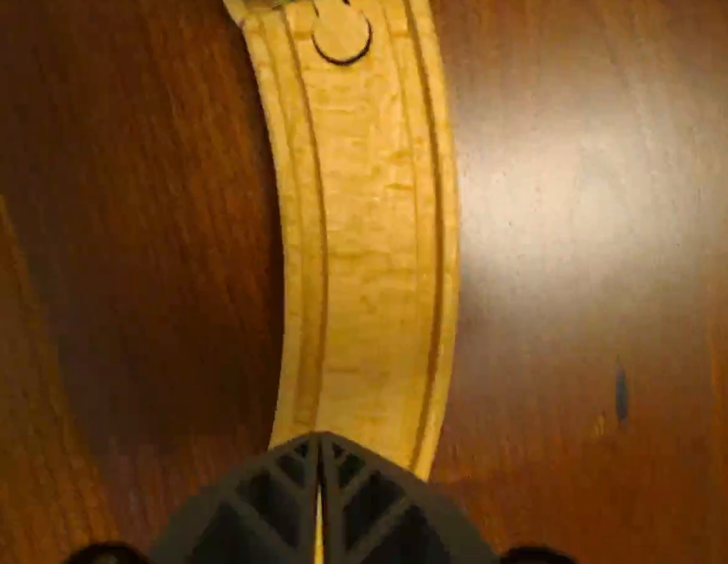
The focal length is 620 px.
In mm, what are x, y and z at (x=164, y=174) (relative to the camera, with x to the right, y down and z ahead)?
(-48, -26, 142)

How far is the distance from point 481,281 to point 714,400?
75 millimetres

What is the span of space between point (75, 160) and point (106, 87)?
1.9cm

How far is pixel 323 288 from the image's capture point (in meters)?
0.140

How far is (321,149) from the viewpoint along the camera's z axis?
132mm

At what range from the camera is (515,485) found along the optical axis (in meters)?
0.165

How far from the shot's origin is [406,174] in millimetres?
134

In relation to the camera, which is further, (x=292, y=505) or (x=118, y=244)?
(x=118, y=244)

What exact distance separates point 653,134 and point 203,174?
11.0 centimetres

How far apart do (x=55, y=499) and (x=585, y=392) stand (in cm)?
14.6

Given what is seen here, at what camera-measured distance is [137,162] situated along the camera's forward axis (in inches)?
5.56

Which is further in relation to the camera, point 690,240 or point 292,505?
point 690,240

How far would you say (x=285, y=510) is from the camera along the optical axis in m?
0.095

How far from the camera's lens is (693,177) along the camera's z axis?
0.151 metres

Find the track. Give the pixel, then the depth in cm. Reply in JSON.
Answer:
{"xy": [366, 218], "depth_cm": 13.6}

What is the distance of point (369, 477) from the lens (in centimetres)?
9.9

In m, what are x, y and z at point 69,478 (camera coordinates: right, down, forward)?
(-0.079, 0.053, 0.156)

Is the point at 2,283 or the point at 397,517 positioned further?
the point at 2,283
